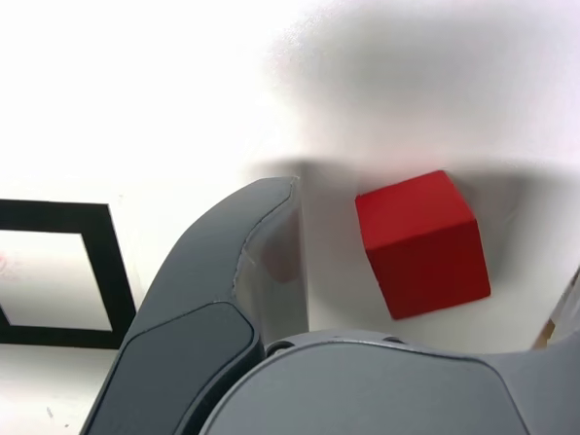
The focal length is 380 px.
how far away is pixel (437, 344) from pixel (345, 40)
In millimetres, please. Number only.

173

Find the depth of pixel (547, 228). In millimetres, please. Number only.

173

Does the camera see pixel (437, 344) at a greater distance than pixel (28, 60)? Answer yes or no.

Yes.

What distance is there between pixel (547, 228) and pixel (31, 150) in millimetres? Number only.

235

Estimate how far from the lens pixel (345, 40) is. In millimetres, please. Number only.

136

